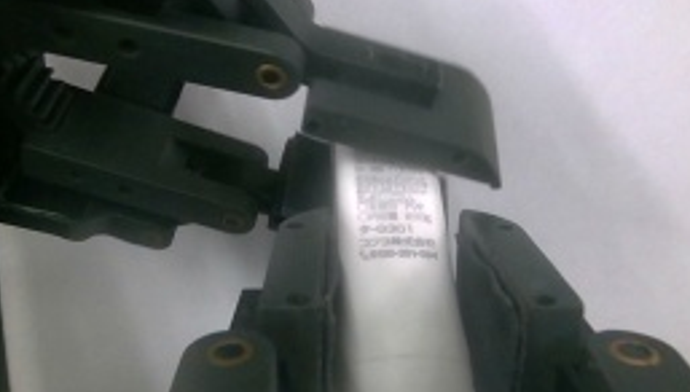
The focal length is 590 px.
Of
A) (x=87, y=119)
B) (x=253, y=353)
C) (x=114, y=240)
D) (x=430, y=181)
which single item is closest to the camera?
(x=253, y=353)

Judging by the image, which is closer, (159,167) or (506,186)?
(159,167)

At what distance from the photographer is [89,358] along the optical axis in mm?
181

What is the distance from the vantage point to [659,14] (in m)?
0.17

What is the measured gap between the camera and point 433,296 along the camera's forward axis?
0.08m

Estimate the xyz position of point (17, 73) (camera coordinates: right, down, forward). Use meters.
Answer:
(-0.067, -0.025, 0.119)

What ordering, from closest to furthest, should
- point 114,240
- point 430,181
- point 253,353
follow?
point 253,353, point 430,181, point 114,240

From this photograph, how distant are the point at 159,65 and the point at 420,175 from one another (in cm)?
4.9

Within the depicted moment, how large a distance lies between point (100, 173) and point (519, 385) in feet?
0.32

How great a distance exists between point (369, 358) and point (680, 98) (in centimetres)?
12.7

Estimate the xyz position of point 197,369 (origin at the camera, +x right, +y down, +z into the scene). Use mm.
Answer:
(-16, 19, 62)

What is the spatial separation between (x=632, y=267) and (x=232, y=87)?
108 millimetres

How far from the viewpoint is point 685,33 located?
163mm

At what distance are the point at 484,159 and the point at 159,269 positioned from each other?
117 millimetres

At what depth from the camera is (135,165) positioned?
0.13 meters

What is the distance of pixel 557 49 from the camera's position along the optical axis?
17.1 centimetres

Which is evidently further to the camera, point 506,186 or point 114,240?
point 114,240

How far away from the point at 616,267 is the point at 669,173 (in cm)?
2.9

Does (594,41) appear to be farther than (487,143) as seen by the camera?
Yes

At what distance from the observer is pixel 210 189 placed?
0.13 meters

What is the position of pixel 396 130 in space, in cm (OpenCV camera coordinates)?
(0.9, -1.2, 10.5)

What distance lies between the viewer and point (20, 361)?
0.614ft

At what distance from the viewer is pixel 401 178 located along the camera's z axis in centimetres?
9.8
